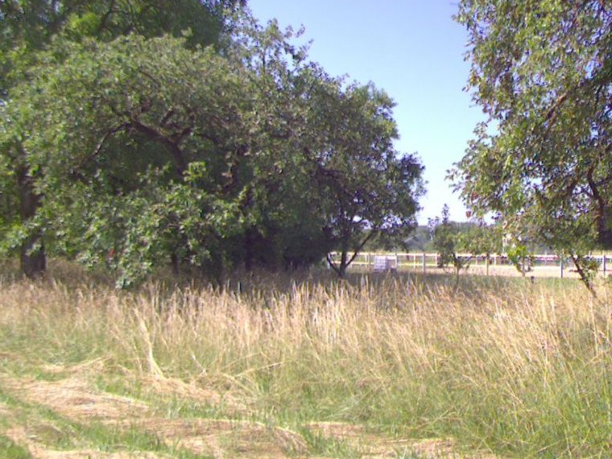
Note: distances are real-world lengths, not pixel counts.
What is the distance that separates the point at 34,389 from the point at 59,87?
6543 millimetres

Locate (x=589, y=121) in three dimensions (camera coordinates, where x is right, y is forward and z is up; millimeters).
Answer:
(3995, 10942, 1466)

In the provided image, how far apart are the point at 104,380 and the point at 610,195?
807cm

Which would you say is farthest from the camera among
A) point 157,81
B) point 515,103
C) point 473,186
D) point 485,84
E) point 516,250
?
point 516,250

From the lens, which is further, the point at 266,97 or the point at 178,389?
the point at 266,97

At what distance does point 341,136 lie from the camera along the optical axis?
1698cm

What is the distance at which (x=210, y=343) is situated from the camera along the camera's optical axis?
9850 millimetres

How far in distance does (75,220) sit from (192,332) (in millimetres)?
6879

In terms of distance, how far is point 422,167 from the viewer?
2584 centimetres

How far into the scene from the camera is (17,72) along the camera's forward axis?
1846cm

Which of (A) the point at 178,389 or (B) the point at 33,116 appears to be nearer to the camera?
(A) the point at 178,389

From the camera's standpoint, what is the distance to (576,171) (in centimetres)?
1125

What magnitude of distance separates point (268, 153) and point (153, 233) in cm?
315

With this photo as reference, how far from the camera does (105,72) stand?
1467cm

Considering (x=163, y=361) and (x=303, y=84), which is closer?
(x=163, y=361)

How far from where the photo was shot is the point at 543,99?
410 inches

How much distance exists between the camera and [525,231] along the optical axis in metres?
11.0

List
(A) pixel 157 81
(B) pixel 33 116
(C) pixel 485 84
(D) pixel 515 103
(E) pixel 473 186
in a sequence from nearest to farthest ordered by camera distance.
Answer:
(C) pixel 485 84 < (D) pixel 515 103 < (E) pixel 473 186 < (A) pixel 157 81 < (B) pixel 33 116

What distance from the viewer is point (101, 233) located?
15186 millimetres

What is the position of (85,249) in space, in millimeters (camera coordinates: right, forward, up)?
(-3913, 14944, -349)

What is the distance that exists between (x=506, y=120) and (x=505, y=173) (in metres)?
0.64

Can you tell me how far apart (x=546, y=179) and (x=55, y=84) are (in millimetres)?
8518

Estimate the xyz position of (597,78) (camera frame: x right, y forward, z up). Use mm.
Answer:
(3554, 9438, 1775)
